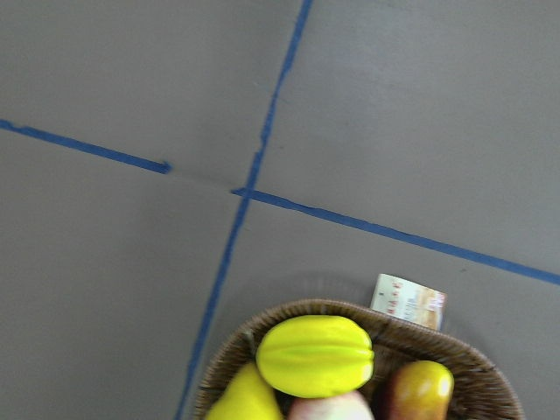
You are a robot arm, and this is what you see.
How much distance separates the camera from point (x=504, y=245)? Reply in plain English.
About 429 millimetres.

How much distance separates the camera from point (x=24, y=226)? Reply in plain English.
About 435 millimetres.

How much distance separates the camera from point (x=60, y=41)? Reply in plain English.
About 450 millimetres.

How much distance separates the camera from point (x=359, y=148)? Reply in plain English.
About 438 millimetres.

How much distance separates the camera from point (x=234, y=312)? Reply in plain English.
About 426 millimetres.

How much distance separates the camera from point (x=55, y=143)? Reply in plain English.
About 441 millimetres.

